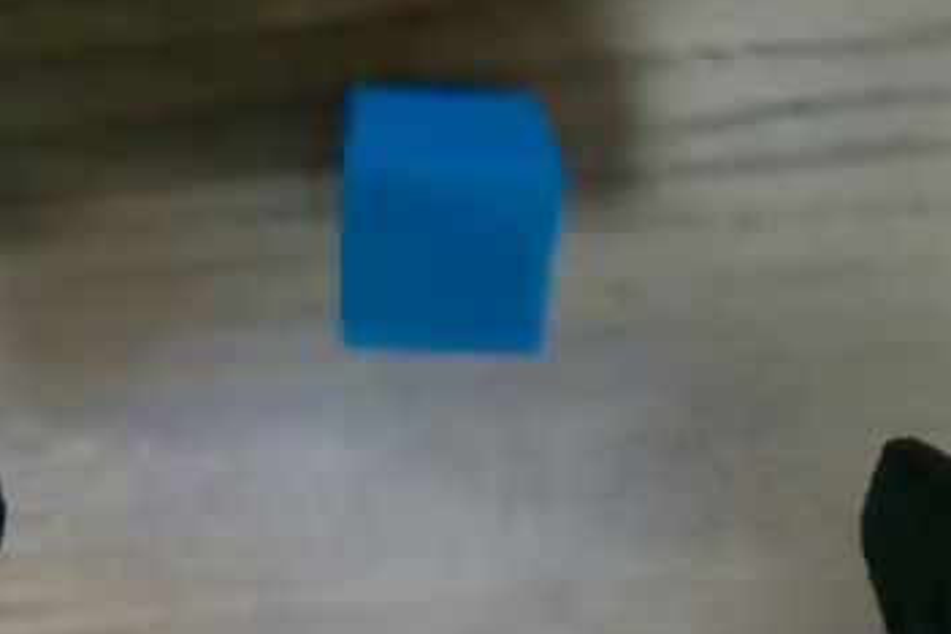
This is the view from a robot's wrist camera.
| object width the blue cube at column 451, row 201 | 2.5 centimetres |
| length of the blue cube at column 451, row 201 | 3.6 centimetres |
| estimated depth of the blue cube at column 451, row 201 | 10.2 centimetres |
